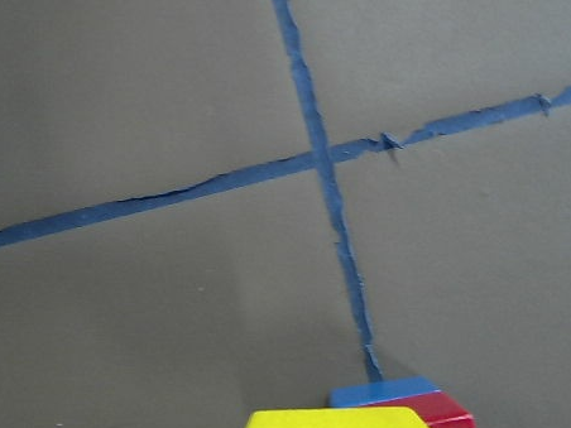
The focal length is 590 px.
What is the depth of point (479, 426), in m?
0.305
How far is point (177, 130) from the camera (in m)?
0.327
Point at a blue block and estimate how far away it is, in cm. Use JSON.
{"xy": [370, 393], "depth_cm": 28.5}
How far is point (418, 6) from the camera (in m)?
0.332
